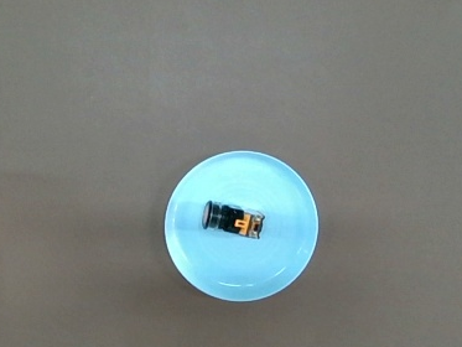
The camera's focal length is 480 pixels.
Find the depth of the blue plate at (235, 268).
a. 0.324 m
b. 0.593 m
b.
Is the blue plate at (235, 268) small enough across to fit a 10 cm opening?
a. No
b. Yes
a.
